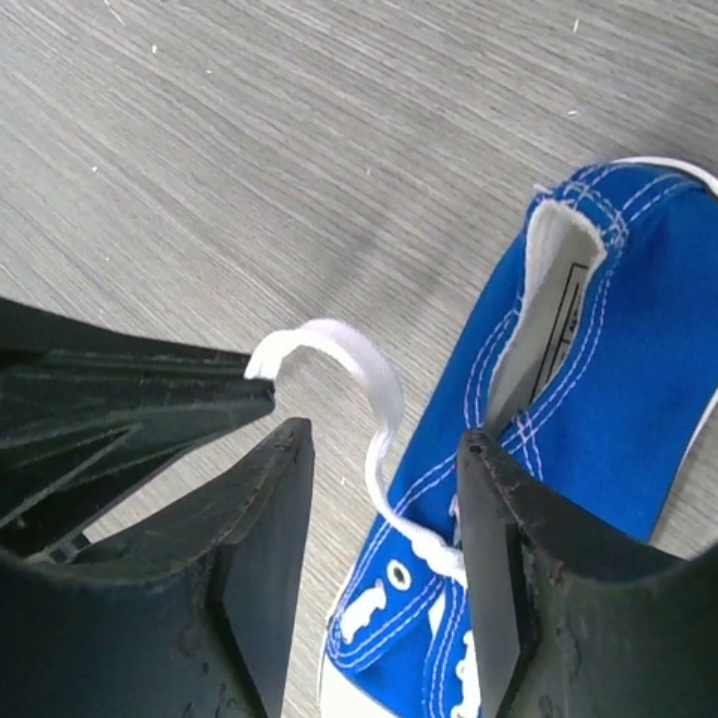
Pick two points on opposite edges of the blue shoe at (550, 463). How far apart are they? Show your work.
True span ≈ 7.2 cm
Edges: (431, 398), (655, 522)
Span in pixels = sqrt((655 - 431)^2 + (522 - 398)^2) = 256 px
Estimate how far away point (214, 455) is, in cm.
32.1
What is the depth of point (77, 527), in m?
0.173
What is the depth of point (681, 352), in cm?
15.8
